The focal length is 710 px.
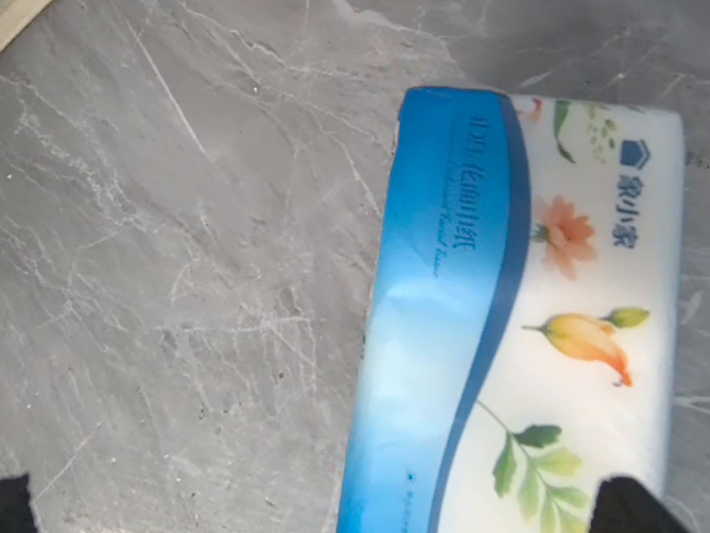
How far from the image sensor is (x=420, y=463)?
17.7 cm

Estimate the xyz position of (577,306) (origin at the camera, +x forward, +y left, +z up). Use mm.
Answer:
(168, -49, -7)

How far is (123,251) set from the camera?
288mm

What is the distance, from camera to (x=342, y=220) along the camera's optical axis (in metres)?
0.269

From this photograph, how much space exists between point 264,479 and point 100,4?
18.9 centimetres

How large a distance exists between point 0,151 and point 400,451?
22.0cm

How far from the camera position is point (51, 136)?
0.292m

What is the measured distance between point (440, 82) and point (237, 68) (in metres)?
0.081

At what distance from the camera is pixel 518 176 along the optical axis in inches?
6.61

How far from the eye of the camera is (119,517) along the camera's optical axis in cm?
29.4

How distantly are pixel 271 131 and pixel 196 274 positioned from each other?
60 mm

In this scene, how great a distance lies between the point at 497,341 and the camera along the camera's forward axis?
17.3 cm

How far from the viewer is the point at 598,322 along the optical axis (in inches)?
6.57

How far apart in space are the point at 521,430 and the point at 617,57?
136 millimetres

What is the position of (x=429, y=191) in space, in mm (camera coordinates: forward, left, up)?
(172, -17, 18)

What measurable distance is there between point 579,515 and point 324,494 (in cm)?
12.5

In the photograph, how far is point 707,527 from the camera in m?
0.251

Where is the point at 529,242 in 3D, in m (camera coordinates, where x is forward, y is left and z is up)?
(0.169, -0.040, 0.007)
